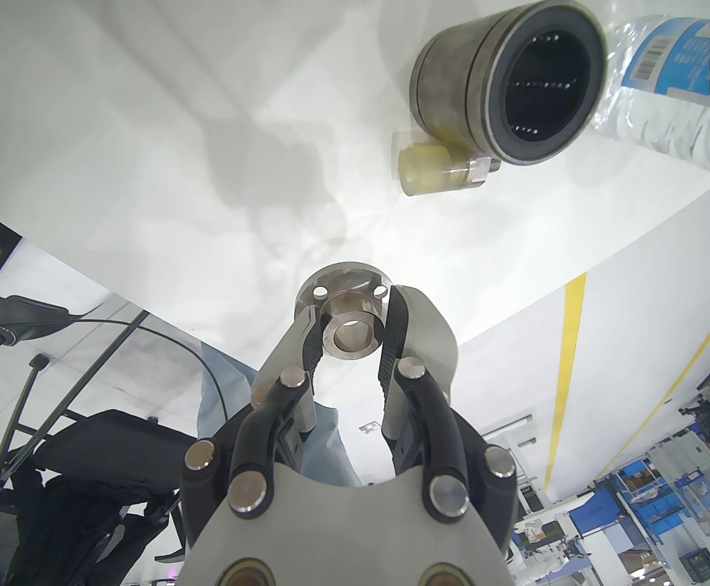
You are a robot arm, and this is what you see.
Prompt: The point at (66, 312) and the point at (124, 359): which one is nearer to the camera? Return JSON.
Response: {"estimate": "point at (66, 312)"}

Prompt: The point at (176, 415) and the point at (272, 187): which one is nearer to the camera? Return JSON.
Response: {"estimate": "point at (272, 187)"}

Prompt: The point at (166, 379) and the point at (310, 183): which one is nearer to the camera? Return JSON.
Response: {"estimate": "point at (310, 183)"}

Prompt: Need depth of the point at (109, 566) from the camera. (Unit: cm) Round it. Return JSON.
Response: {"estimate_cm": 77}

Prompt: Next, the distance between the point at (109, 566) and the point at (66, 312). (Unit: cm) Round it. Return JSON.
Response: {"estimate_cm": 89}

